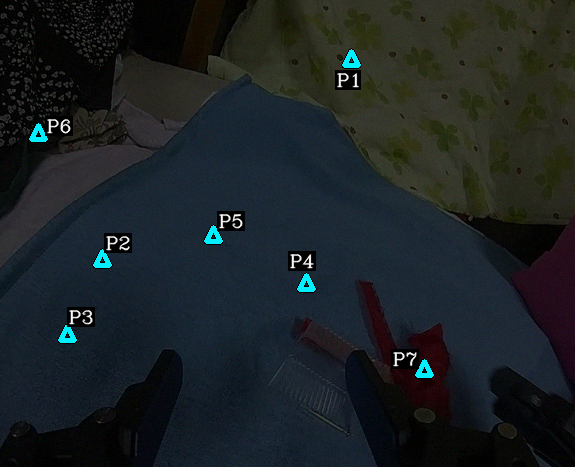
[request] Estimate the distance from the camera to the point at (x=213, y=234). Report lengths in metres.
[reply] 0.302 meters.
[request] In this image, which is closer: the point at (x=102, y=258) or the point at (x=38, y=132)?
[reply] The point at (x=102, y=258).
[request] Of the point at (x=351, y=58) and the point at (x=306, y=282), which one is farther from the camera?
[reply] The point at (x=351, y=58).
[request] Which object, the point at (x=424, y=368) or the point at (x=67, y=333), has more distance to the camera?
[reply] The point at (x=424, y=368).
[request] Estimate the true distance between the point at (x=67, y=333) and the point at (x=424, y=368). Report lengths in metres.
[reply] 0.280 meters.
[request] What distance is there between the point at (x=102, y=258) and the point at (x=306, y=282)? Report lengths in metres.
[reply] 0.191 meters.
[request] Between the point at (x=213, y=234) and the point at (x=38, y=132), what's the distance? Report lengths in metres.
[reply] 0.305 meters.
